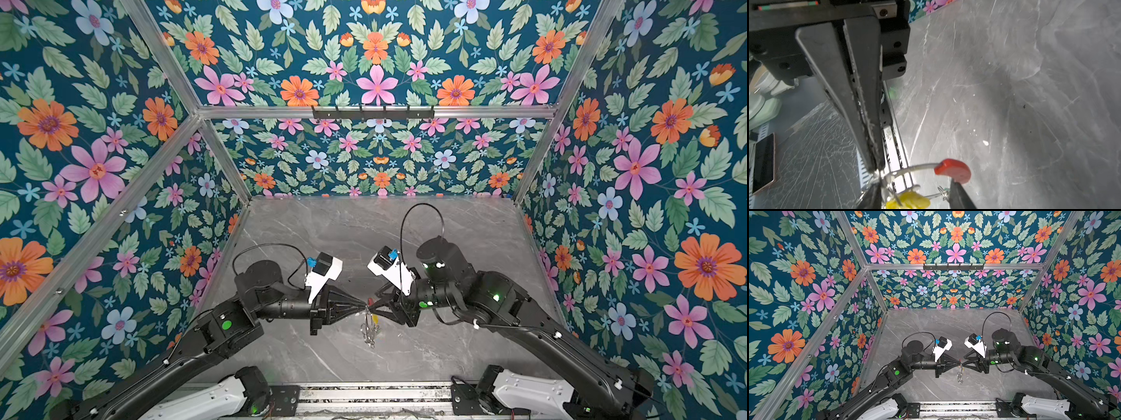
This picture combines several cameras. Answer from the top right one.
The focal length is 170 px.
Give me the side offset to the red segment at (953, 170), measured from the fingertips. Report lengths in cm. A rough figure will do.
right: 3 cm
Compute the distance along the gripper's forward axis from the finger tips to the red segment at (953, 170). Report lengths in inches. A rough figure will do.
1 in
